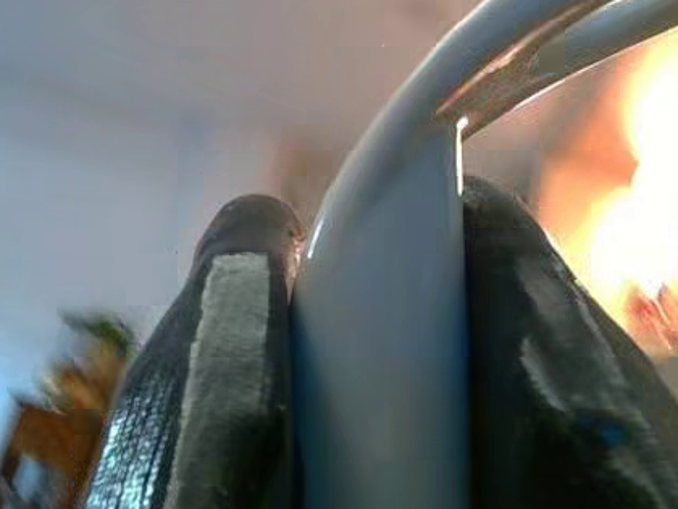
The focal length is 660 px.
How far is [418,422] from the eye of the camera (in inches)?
2.77

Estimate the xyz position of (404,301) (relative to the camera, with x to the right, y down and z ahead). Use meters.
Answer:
(0.007, 0.005, 0.069)

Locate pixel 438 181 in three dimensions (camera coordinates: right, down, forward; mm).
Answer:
(10, -8, 70)

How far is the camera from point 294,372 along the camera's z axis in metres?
0.069

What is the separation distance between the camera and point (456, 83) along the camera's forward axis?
0.067 m

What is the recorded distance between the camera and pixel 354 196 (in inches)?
2.72

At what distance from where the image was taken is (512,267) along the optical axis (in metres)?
0.069

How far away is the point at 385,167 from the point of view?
69 millimetres

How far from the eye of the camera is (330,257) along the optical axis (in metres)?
0.069

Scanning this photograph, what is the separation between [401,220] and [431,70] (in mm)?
16

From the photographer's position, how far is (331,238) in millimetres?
69

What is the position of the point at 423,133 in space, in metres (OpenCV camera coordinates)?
(0.009, -0.013, 0.069)

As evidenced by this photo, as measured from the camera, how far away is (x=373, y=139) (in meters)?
0.070
